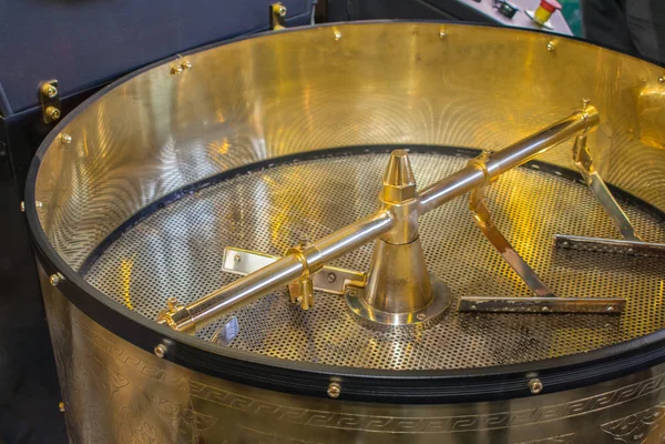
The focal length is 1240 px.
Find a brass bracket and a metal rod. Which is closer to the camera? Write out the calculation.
Brass bracket: at (524, 273), depth: about 126.0 cm
Metal rod: at (374, 226), depth: about 112.3 cm
Compare the depths: 112.3 < 126.0
Answer: metal rod
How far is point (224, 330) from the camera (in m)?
1.19
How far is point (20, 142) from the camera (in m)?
1.26
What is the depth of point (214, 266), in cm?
131.2
